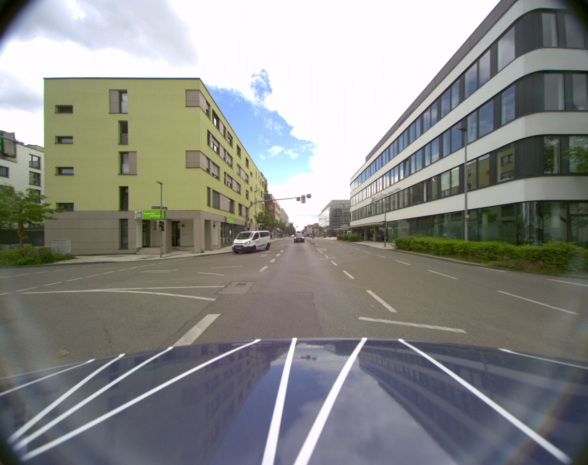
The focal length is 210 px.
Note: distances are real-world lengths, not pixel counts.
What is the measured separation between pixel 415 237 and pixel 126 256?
24601mm

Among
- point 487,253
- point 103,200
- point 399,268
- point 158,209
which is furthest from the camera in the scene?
point 103,200

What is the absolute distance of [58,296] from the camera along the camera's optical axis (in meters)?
6.24

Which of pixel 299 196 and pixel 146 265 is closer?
pixel 146 265

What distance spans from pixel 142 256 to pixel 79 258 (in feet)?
15.5

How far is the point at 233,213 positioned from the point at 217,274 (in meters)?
21.6

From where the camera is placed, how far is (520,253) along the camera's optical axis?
30.3 ft

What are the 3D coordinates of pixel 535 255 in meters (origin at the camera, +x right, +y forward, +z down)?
(10.16, 8.72, 0.87)

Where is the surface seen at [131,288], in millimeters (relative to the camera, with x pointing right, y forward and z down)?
(-5465, 6873, 1788)

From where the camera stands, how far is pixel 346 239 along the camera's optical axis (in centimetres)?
4160

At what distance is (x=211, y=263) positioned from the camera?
12.7 meters

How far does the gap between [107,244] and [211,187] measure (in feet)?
35.1

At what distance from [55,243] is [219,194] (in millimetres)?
13517

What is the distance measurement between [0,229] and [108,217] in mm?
10746

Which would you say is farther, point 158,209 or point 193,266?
point 158,209

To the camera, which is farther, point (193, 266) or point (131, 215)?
point (131, 215)

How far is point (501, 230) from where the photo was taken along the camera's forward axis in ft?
121

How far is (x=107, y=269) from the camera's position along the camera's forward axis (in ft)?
38.4

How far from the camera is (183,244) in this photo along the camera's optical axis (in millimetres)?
22484

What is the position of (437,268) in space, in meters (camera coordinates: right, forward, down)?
(6.56, 9.50, 1.55)

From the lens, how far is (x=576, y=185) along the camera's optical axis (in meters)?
11.7

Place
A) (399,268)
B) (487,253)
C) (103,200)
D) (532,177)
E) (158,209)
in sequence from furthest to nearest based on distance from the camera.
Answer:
(103,200), (158,209), (532,177), (487,253), (399,268)

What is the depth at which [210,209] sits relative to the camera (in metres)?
21.1
